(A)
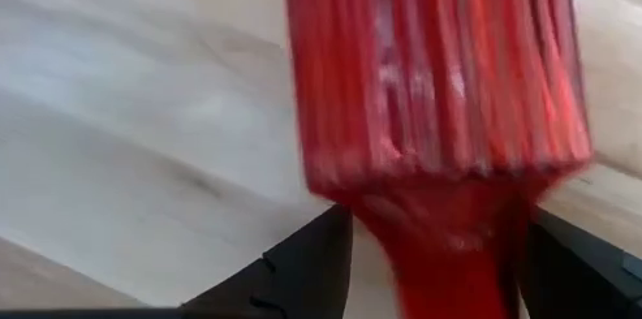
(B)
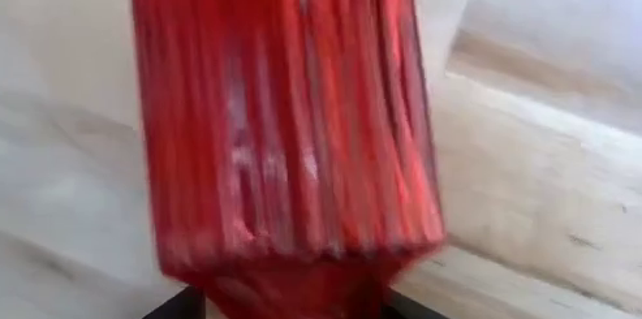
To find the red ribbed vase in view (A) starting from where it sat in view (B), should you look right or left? right
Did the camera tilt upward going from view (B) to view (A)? no
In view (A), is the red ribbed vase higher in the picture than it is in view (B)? yes
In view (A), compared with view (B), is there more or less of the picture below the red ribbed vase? more
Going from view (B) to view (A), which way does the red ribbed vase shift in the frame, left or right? right
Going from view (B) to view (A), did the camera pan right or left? left
